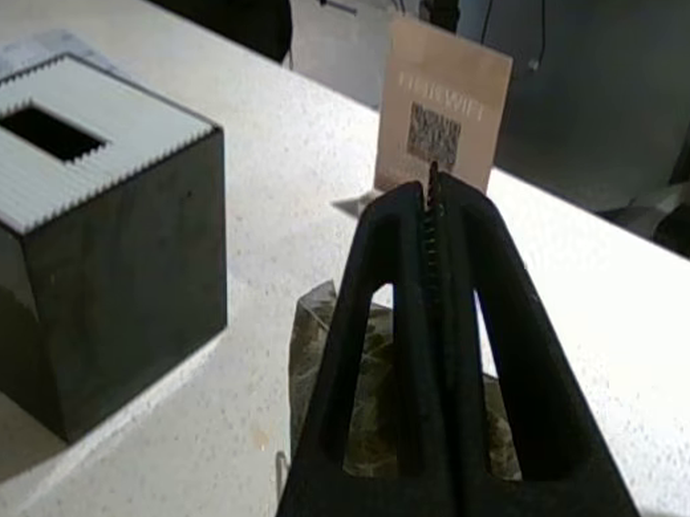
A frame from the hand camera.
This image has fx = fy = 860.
Q1. What's the camera's distance to the point at (616, 505)?
A1. 79 mm.

Q2. closest to cam between the point at (492, 68) and the point at (547, 69)?
A2. The point at (492, 68).

Q3. Where along the depth axis is the point at (0, 422), counting from the camera?
A3. 513 mm.

